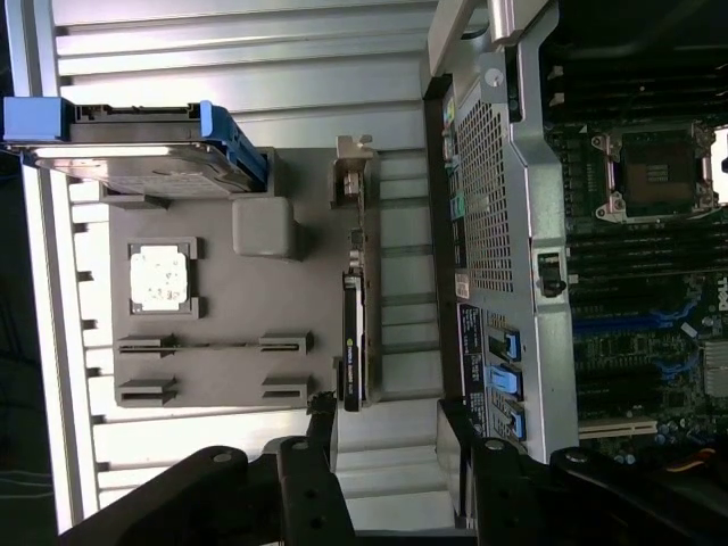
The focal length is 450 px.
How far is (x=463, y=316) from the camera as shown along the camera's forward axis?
0.353 meters

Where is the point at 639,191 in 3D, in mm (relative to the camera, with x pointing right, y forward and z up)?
(218, 348, 68)

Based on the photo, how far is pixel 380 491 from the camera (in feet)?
1.227

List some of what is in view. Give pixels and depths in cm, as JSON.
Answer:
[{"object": "silver bracket", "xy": [354, 175], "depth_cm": 28.2}, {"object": "gpu", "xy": [354, 340], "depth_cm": 28.9}]

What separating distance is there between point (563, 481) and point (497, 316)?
6.57 inches

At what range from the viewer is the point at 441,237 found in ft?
1.154

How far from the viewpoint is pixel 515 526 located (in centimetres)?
7.5

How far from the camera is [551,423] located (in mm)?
202

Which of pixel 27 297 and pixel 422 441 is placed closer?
pixel 422 441

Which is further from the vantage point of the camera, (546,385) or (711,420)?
(711,420)

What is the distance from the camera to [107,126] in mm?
210

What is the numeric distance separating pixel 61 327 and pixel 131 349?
0.086 meters

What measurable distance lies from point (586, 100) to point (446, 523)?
361 millimetres

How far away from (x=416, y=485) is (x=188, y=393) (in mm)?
204

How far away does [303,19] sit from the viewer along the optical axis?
36.3 centimetres

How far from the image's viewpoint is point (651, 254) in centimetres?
35.0

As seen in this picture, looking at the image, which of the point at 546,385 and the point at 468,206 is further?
the point at 468,206

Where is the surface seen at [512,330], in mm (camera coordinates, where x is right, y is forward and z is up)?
(77, 231, -27)
